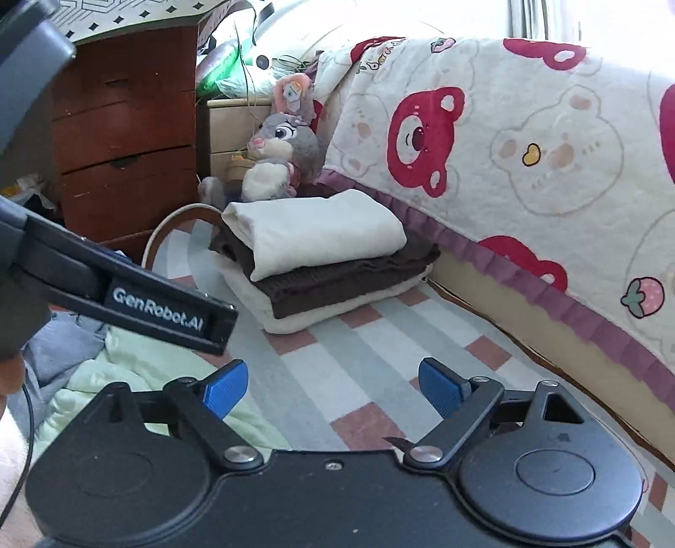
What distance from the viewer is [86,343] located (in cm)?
36.3

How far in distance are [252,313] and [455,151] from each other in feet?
1.557

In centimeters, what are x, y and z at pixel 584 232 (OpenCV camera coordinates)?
(37.6, -9.4, 34.8)

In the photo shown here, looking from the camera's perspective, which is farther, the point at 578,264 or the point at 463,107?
the point at 463,107

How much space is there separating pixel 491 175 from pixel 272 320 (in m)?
0.438

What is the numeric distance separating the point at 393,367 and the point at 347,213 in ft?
0.804

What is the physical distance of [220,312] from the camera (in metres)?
0.114

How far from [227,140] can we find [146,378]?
756mm

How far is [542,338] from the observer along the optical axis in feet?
1.481

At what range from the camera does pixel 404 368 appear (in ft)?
1.430

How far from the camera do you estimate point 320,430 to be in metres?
0.342

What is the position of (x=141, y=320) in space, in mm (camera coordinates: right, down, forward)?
(-63, 8, 90)

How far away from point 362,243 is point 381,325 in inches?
5.76

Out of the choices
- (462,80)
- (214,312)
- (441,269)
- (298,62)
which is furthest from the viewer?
(298,62)

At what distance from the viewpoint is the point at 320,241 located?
16.82 inches

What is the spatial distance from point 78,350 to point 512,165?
29.02 inches

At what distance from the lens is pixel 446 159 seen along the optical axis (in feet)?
1.774

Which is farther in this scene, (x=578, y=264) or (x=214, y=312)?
(x=578, y=264)

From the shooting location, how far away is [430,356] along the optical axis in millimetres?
459

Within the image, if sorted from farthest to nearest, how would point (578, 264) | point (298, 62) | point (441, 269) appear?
point (298, 62), point (441, 269), point (578, 264)

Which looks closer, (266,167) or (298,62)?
(266,167)

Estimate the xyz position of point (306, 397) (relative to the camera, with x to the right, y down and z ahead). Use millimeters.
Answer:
(-32, 129, 382)

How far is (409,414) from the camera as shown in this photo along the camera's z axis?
366 millimetres
